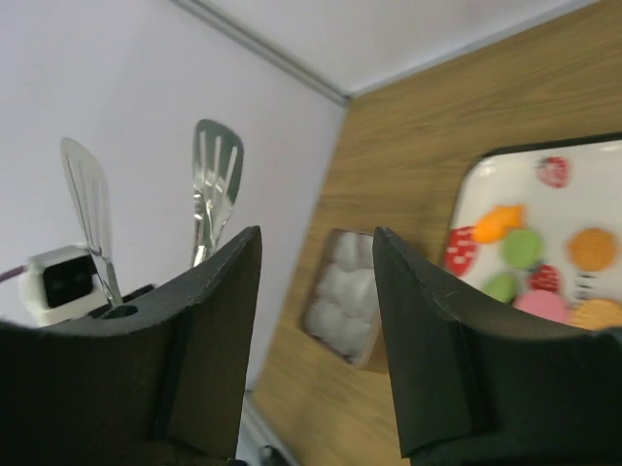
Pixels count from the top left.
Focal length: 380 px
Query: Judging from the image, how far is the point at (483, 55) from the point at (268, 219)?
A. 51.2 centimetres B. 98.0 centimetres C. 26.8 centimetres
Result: A
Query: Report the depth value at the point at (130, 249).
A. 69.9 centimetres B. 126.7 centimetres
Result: A
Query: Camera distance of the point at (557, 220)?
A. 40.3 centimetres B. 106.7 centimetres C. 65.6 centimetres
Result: A
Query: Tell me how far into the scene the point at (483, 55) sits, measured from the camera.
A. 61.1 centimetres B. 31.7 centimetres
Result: A
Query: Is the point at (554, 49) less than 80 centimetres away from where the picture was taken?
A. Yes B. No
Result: A
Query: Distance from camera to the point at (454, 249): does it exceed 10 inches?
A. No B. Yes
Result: B
